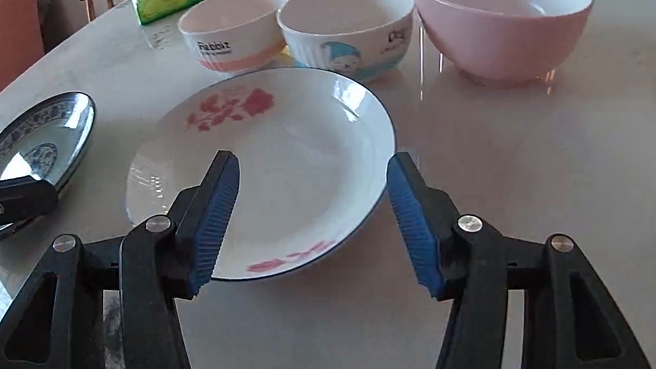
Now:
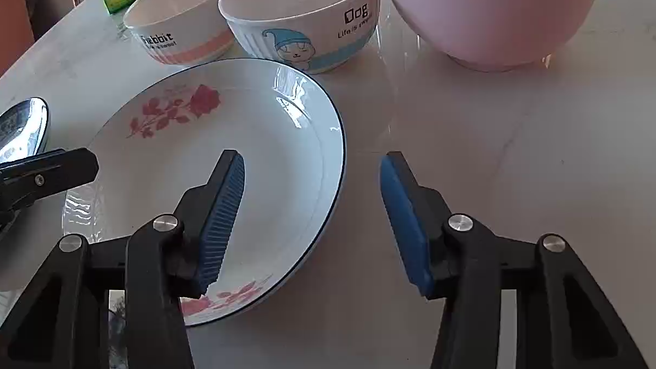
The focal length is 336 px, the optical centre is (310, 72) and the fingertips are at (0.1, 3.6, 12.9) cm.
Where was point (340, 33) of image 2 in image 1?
[383, 50]
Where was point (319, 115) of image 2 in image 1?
[371, 117]
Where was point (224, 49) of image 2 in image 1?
[270, 61]
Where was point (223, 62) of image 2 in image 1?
[279, 69]
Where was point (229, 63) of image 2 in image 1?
[285, 71]
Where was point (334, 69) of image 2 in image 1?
[375, 80]
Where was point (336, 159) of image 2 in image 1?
[387, 154]
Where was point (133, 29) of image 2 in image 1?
[189, 36]
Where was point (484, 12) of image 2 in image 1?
[496, 36]
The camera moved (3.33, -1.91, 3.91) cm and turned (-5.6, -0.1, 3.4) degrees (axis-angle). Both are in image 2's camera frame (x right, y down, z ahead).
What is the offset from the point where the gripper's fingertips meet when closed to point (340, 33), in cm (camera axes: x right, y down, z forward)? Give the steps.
Same point in image 1: (383, 50)
Lens distortion: small
Corrected for the turn = (383, 50) rotated by (5.6, 0.1, -3.4) degrees = (382, 12)
Parallax in x = 382 - 340 = 42 px
Pixels from centre = 382 - 310 = 72 px
Depth = (focal length * move right - pixels from centre * move ahead) / parallax = (336 * 3.33 - 72 * 3.91) / 42 = (1118.88 - 281.52) / 42 = 837.36 / 42 = 19.9 cm
Right of the camera = (x - centre x) * depth / focal length = (340 - 310) * 19.9 / 336 = 1.8 cm
Down from the camera = (y - centre y) * depth / focal length = (33 - 72) * 19.9 / 336 = -2.3 cm
From the fingertips = (right, down, depth) - fingertips = (1.8, -2.3, 19.9) - (0.1, 3.6, 12.9) = (1.7, -5.9, 7.0) cm
Between the fingers? no
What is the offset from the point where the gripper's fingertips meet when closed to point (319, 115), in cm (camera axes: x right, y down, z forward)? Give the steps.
Same point in image 1: (371, 117)
Lens distortion: small
Corrected for the turn = (371, 117) rotated by (5.6, 0.1, -3.4) degrees = (373, 80)
Parallax in x = 373 - 319 = 54 px
Pixels from centre = 373 - 310 = 63 px
Depth = (focal length * move right - pixels from centre * move ahead) / parallax = (336 * 3.33 - 63 * 3.91) / 54 = (1118.88 - 246.33) / 54 = 872.55 / 54 = 16.2 cm
Right of the camera = (x - centre x) * depth / focal length = (319 - 310) * 16.2 / 336 = 0.4 cm
Down from the camera = (y - centre y) * depth / focal length = (115 - 72) * 16.2 / 336 = 2.1 cm
From the fingertips = (right, down, depth) - fingertips = (0.4, 2.1, 16.2) - (0.1, 3.6, 12.9) = (0.3, -1.5, 3.3) cm
Between the fingers? no
